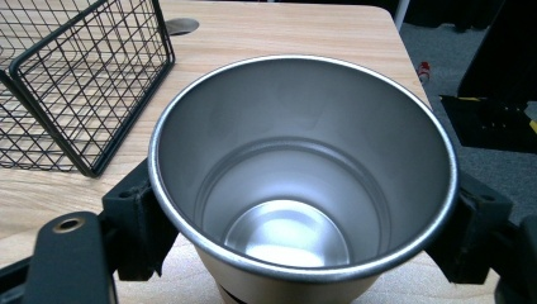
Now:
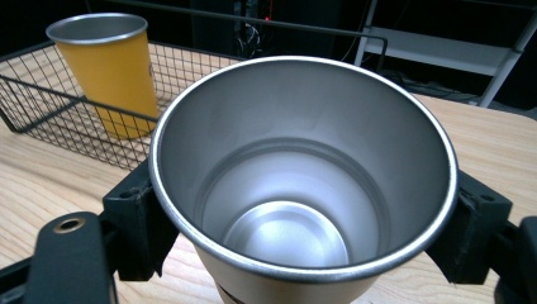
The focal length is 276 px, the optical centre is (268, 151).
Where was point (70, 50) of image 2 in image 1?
out of view
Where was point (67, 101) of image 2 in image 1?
out of view
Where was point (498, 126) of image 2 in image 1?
[342, 18]
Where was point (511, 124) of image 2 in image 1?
[356, 15]
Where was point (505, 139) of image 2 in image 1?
[346, 30]
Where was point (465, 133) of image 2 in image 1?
[304, 31]
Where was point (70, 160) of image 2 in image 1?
out of view
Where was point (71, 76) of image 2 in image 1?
out of view
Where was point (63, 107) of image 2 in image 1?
out of view
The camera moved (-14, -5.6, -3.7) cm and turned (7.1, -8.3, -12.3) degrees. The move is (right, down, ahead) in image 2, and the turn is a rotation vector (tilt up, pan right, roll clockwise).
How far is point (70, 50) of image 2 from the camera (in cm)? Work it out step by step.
Same point in image 1: out of view, so can't triangulate
Depth ≈ 23.1 cm
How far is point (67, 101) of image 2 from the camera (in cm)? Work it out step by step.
Same point in image 1: out of view, so can't triangulate
Depth ≈ 36.6 cm
